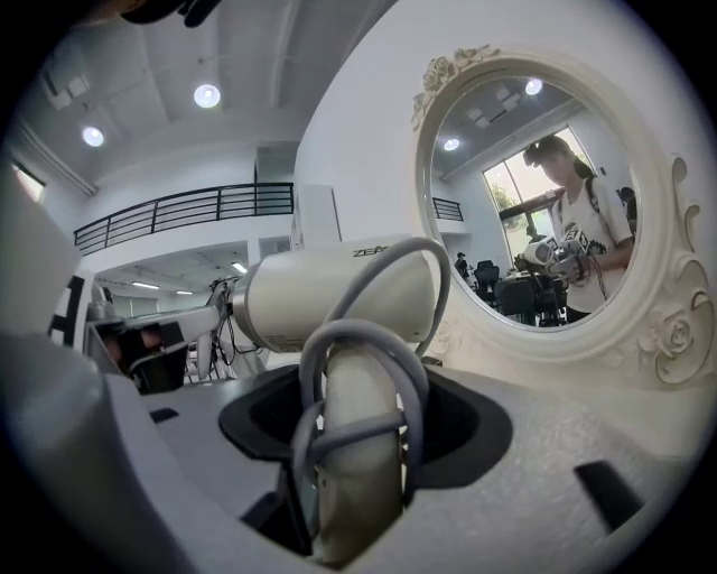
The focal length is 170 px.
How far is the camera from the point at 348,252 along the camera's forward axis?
105 mm

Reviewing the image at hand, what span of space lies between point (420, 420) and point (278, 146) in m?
5.146

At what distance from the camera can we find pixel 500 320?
0.303 metres

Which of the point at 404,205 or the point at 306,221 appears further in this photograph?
the point at 306,221

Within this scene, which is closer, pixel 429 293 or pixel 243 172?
pixel 429 293

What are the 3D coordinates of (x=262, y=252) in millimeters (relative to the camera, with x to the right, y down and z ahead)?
(-1935, -583, 3063)

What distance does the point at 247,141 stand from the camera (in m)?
2.868

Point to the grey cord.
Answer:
(381, 338)

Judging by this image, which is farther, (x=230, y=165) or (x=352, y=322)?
(x=230, y=165)

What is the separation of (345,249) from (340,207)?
108.5 cm

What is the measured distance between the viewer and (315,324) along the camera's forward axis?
10.1cm

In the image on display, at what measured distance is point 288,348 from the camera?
4.25 inches

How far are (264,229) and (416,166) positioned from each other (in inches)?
134.64

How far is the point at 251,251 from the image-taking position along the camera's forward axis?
285.7 centimetres

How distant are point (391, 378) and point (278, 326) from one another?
0.076 meters

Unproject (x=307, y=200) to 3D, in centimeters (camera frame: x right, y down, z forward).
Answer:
(-36.5, -57.1, 107.9)

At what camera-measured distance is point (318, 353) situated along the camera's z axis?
0.285ft

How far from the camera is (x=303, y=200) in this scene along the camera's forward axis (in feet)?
3.500
